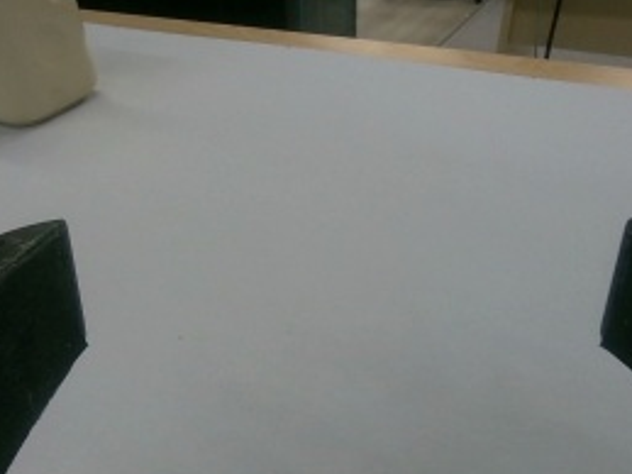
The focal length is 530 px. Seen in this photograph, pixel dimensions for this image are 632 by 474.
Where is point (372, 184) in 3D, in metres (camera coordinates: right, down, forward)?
(0.029, -0.028, 0.282)

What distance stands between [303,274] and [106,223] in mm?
109

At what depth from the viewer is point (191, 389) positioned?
0.183 m

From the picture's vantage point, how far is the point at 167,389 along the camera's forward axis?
183 millimetres

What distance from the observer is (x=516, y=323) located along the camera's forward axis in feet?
0.654

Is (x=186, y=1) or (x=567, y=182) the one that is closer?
(x=567, y=182)

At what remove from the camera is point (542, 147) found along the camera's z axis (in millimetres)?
304

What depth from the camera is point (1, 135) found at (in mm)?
351

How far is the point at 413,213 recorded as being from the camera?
0.260 meters

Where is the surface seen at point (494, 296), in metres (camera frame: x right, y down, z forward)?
(0.071, 0.024, 0.212)

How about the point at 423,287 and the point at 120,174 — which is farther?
the point at 120,174

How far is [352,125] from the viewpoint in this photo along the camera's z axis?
33.9cm

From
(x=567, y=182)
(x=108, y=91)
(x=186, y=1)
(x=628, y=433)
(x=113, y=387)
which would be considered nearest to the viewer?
(x=628, y=433)

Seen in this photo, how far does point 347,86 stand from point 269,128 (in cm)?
8.2

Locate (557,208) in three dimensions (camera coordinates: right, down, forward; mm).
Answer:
(116, -13, 256)

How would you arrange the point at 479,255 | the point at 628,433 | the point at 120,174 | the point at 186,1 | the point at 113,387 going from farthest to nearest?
the point at 186,1, the point at 120,174, the point at 479,255, the point at 113,387, the point at 628,433

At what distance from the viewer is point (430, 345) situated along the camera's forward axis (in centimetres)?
19.4

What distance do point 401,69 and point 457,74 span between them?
0.139 feet

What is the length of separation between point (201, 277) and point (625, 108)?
0.938 ft

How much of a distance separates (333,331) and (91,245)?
0.128m

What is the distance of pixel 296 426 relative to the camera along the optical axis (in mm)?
169

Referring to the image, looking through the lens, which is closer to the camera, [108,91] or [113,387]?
[113,387]

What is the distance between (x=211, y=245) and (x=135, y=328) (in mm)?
56
